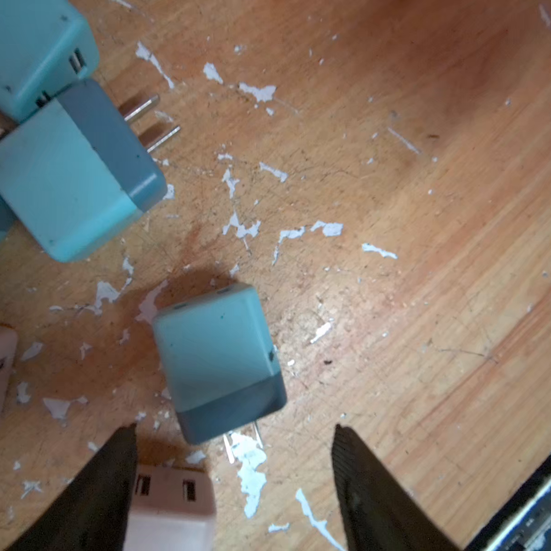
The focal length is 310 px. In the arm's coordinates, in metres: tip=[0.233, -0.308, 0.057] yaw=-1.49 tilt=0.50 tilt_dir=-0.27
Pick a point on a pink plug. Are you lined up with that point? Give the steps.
Pink plug: pixel (171, 510)
Spot straight below the gripper: (223, 418)
Gap right in the picture ≈ -0.019 m
Gap up in the picture ≈ -0.031 m
Picture right, in the arm's axes = (cos(yaw), sin(yaw)) = (cos(-1.49), sin(-1.49)) = (0.081, -0.997)
Picture up, in the arm's axes = (-sin(yaw), cos(yaw)) = (0.997, 0.081)
Move = gap right × picture right + gap up × picture up = -0.019 × (0.081, -0.997) + (-0.031) × (0.997, 0.081) = (-0.032, 0.016) m
Goal = tip + move = (0.233, -0.308) + (-0.032, 0.016) = (0.201, -0.292) m
Distance to move = √((-0.032)² + 0.016²) = 0.036 m
Lined up (within 0.02 m)? 0.036 ≥ 0.02, so no
